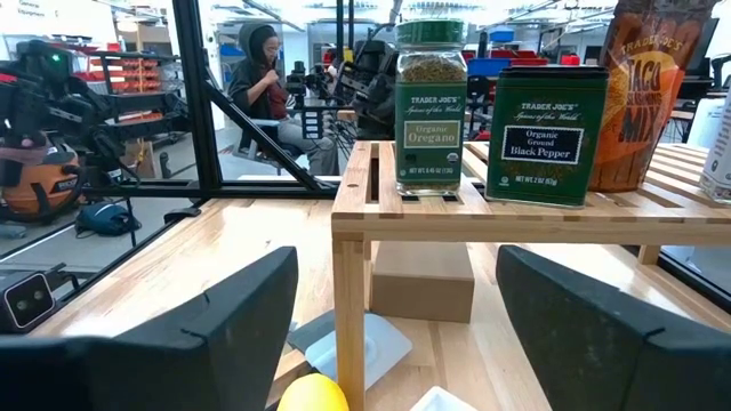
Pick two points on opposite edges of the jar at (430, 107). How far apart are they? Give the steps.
Physical span ≈ 4.1 cm
Endpoints: (395, 107), (464, 107)
Span in the image = 464 - 395 = 69 px
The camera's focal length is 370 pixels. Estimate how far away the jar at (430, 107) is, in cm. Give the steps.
Distance = focal length · physical span / span in the image = 370 · 4.1 / 69 = 22.0 cm
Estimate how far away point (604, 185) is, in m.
0.26
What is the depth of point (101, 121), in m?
0.76
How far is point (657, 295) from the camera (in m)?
0.42
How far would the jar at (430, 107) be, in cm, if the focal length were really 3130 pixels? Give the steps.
Distance = focal length · physical span / span in the image = 3130 · 4.1 / 69 = 186.0 cm
